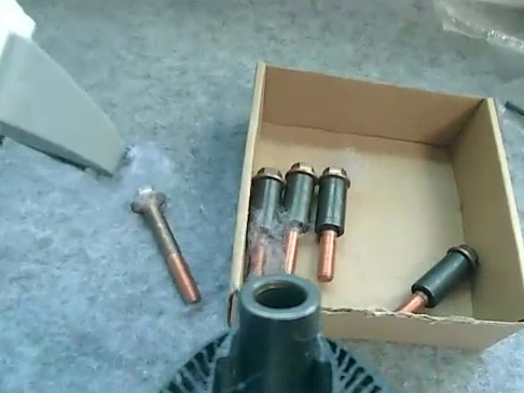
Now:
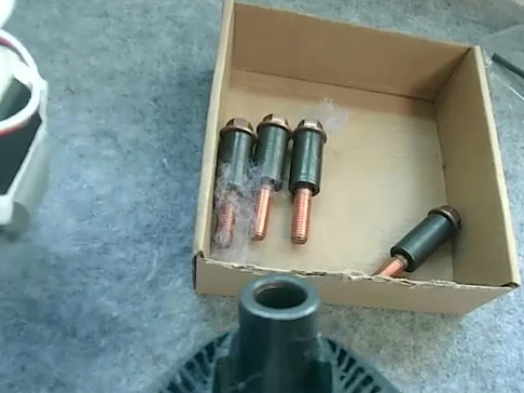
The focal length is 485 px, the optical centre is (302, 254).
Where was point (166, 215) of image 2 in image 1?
[203, 257]
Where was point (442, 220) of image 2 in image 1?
[460, 258]
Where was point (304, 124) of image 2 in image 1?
[329, 171]
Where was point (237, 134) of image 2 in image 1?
[268, 181]
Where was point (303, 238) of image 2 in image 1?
[329, 276]
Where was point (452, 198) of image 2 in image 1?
[469, 237]
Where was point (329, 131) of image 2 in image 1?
[352, 177]
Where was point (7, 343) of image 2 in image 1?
[59, 375]
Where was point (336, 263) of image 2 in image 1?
[361, 301]
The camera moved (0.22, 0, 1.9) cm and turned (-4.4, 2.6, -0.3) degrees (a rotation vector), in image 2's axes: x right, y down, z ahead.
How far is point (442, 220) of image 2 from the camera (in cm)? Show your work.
In image 1: (460, 258)
Lens distortion: small
Without the rotation = (460, 258) rotated by (4.4, -2.6, 0.3) degrees = (436, 222)
Shift in x = 436 − 442 = -6 px, too small to triangulate
Depth by eye ≈ 27.3 cm
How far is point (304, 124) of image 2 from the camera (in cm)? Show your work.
In image 1: (329, 171)
Lens distortion: small
Without the rotation = (329, 171) rotated by (4.4, -2.6, 0.3) degrees = (308, 132)
Shift in y = 132 − 124 = 8 px, too small to triangulate
Depth by eye ≈ 27.8 cm
